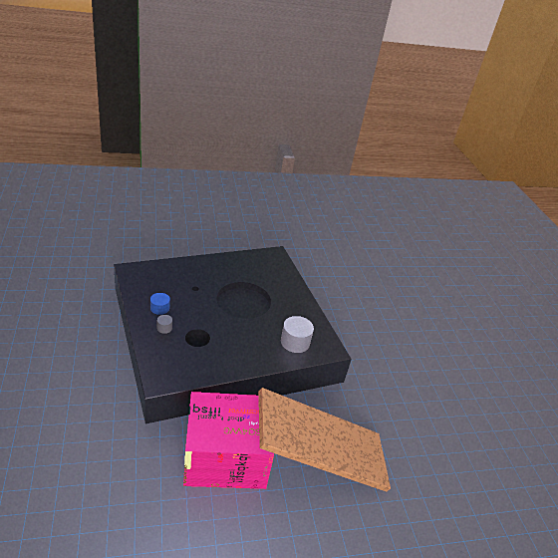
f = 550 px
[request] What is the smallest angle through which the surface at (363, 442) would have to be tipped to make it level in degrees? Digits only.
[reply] 26
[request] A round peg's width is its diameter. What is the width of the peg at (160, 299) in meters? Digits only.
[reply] 0.017
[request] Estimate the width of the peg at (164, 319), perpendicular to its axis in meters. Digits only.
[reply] 0.013
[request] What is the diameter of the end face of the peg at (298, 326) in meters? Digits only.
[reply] 0.026
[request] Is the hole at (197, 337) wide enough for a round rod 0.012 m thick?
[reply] yes
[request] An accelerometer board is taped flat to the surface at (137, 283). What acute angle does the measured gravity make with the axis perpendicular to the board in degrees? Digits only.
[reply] 0
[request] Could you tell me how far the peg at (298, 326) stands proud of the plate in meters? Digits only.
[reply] 0.019
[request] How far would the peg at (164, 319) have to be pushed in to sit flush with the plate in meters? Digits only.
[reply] 0.010
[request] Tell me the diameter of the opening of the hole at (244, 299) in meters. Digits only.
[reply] 0.052
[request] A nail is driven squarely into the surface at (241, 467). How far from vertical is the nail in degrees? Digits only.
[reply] 90
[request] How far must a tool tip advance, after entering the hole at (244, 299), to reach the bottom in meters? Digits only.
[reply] 0.008
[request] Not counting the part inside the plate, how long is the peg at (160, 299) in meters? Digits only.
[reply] 0.011
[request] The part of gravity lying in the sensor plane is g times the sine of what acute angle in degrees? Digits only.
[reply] 52
